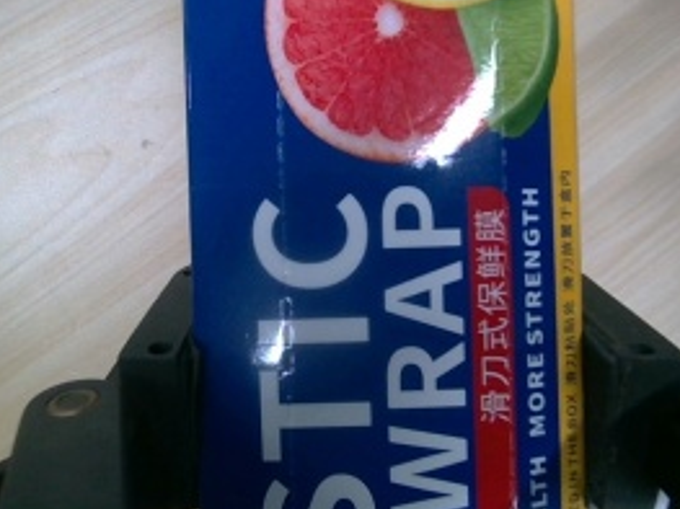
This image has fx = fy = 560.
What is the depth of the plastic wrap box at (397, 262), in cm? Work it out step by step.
Physical size ≈ 5.5 cm
Opposite edges: (193, 269), (581, 257)
Size in the image = √((581 − 193)² + (269 − 257)²) = 388 px
Distance = focal length × physical size / size in the image = 560 × 5.5 / 388 = 7.9 cm
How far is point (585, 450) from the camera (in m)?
0.079
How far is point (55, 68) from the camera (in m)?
0.205
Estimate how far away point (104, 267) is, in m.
0.215
